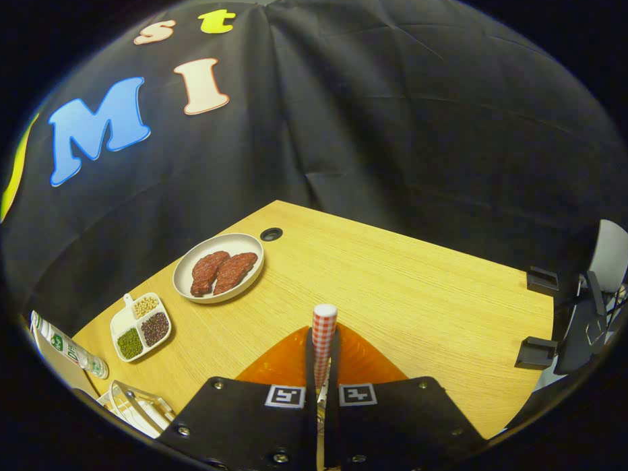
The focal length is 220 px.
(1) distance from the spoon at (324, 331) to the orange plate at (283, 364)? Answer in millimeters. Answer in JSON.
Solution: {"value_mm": 31}
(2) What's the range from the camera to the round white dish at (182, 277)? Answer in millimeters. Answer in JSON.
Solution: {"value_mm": 370}
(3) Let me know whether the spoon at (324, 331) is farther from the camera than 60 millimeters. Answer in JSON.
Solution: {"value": true}
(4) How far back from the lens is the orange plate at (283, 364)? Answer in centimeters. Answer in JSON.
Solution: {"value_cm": 9.0}
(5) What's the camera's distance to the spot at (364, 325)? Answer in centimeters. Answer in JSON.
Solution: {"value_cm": 26.5}
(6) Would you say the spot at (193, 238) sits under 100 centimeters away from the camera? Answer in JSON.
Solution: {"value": true}
